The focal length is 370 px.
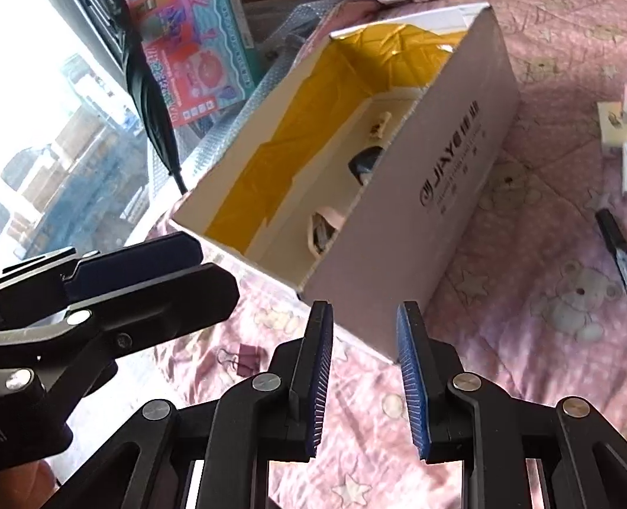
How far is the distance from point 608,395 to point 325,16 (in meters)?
0.754

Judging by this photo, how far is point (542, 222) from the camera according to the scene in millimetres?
248

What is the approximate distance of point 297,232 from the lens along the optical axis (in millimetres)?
421

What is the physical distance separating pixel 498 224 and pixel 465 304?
75mm

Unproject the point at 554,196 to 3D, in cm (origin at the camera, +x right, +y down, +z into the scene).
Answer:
(19.8, -4.5, 25.2)

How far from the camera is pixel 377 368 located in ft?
0.901

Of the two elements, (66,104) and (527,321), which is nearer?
(527,321)

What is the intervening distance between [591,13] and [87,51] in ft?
4.402

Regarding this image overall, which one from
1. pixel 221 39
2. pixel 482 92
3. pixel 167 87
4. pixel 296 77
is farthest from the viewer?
pixel 167 87

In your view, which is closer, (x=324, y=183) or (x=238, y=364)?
(x=238, y=364)

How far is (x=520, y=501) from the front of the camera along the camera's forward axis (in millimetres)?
43

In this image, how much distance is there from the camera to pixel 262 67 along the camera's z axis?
75.5 centimetres

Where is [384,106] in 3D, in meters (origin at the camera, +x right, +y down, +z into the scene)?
(0.093, -0.198, 0.453)

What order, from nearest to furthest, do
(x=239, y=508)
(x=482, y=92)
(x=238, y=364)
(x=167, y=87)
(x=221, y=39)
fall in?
(x=239, y=508) → (x=482, y=92) → (x=238, y=364) → (x=221, y=39) → (x=167, y=87)

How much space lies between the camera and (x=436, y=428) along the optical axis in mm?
69

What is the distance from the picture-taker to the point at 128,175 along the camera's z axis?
3.279 m

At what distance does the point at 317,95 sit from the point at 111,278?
377 millimetres

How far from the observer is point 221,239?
395 mm

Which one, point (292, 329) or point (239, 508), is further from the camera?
point (292, 329)

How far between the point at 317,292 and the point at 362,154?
0.237 meters

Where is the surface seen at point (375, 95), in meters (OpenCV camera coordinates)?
(0.083, -0.220, 0.467)

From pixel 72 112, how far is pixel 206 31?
316.9 centimetres

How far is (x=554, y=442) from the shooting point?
0.060 metres
